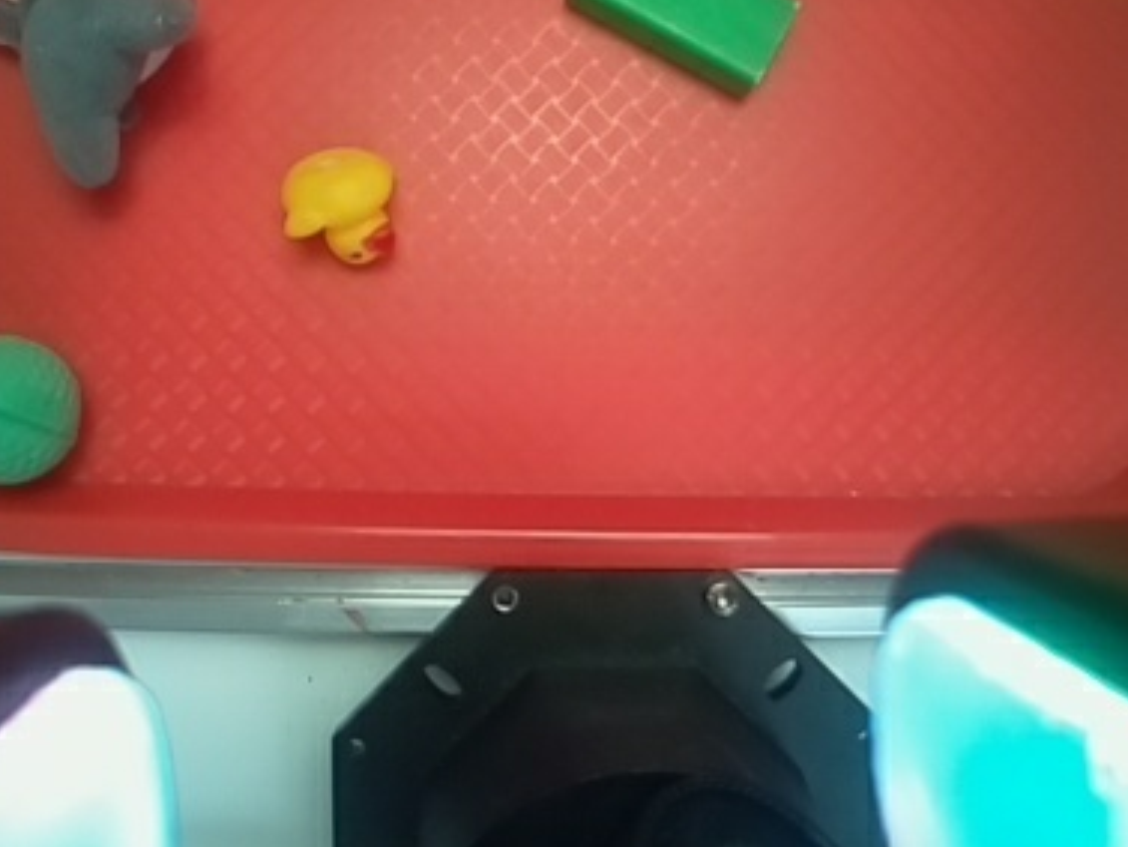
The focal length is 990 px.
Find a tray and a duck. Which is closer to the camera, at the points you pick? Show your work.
Tray: at (821, 312), depth ≈ 28.6 cm
Duck: at (345, 205), depth ≈ 25.8 cm
Compare the depths: 25.8 < 28.6
Answer: duck
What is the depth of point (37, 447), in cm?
25.1
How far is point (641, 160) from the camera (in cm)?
28.6
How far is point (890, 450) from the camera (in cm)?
28.5
